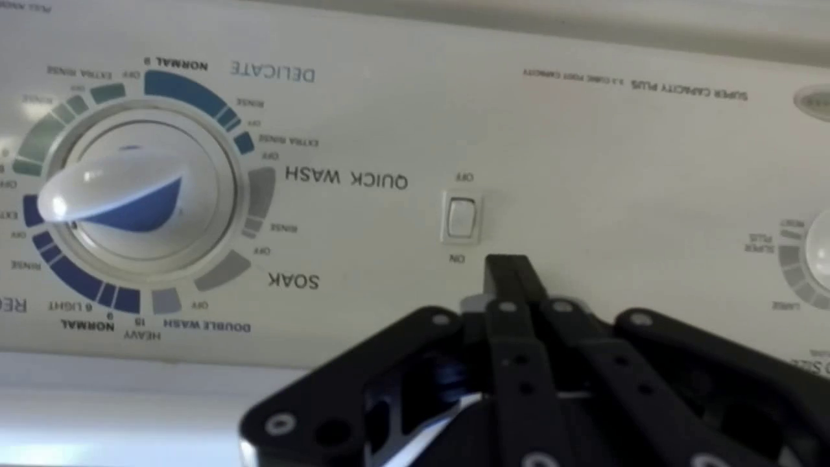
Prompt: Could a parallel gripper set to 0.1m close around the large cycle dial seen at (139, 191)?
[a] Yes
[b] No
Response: a

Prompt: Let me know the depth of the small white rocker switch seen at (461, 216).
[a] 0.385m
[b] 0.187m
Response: b

